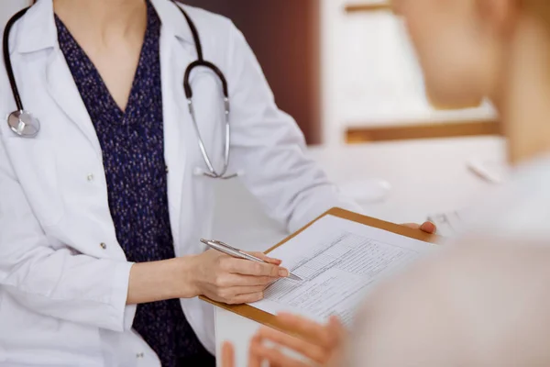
<question>What does the silver pen measure across?</question>
<answer>1 centimeter</answer>
<question>What's the distance from my viewpoint to the silver pen?
(A) 144 centimeters
(B) 310 centimeters</question>
<answer>A</answer>
<question>How long do you think the silver pen is?
(A) 8 centimeters
(B) 15 centimeters</question>
<answer>B</answer>
